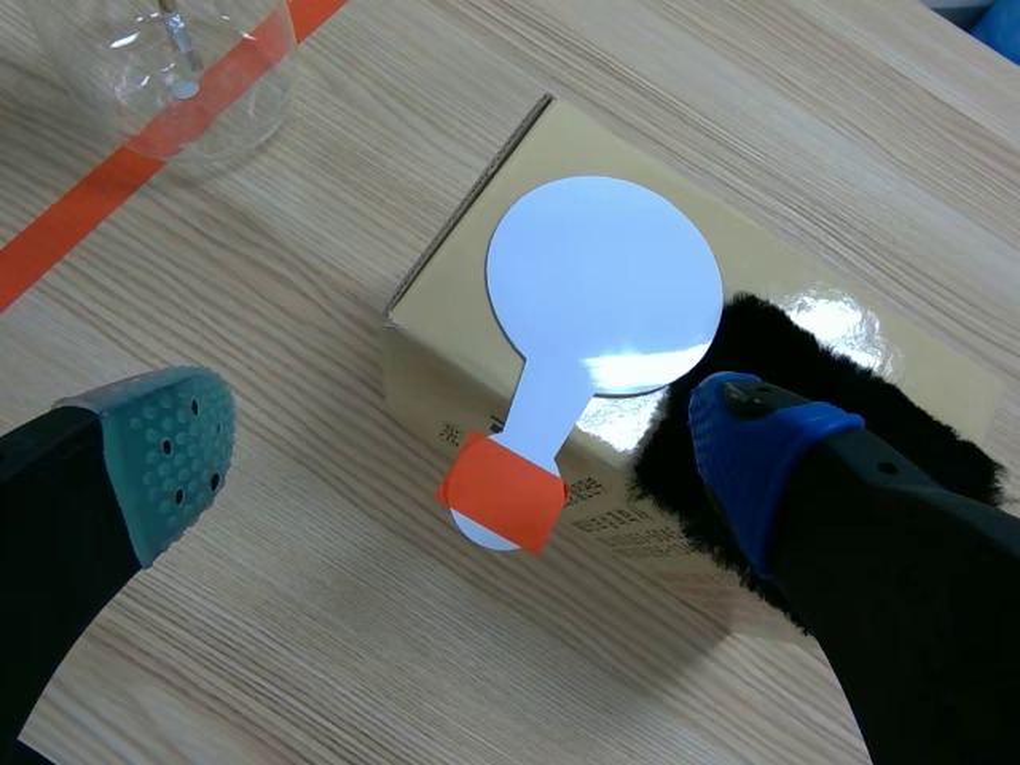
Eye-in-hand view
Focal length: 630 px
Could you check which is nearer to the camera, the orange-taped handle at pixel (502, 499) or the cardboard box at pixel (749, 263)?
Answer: orange-taped handle
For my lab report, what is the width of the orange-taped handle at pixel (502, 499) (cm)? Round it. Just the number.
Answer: 2
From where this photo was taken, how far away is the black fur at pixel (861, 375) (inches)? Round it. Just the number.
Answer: 7
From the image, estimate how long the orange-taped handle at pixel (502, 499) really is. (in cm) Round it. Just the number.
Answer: 3
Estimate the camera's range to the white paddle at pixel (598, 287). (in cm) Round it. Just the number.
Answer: 18
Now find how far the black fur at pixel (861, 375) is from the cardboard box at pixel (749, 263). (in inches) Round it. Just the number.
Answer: 2
